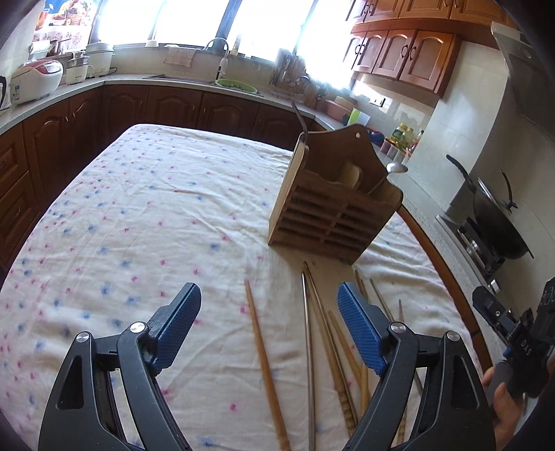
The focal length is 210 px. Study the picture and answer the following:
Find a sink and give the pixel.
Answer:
[184,78]

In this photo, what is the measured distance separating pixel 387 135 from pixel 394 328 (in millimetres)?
1590

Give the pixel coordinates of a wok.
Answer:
(496, 215)

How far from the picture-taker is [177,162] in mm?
376

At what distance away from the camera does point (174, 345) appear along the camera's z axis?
7.4 cm

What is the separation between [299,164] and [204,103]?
3.845ft

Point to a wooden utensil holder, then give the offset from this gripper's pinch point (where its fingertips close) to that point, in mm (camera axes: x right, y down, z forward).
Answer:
[333, 212], offset (82, -54, 123)

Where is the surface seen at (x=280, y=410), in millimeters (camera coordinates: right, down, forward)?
(11, 159, 135)

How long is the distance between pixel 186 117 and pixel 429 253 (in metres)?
1.372

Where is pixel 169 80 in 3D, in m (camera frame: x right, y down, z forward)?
(-0.590, -0.893, 0.975)

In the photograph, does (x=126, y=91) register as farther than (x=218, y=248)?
Yes

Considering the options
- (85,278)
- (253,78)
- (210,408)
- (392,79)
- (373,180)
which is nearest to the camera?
(210,408)

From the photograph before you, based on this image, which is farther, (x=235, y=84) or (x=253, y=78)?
(x=253, y=78)

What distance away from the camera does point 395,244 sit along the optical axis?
1.341 ft

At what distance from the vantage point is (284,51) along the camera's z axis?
1226mm

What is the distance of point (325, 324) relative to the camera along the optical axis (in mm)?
218

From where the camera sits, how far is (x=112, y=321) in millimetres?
145

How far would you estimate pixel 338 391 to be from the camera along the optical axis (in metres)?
0.159

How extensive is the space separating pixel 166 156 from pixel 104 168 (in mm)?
130

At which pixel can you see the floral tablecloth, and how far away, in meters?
(139,222), 0.241 meters

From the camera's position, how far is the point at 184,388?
0.129 meters
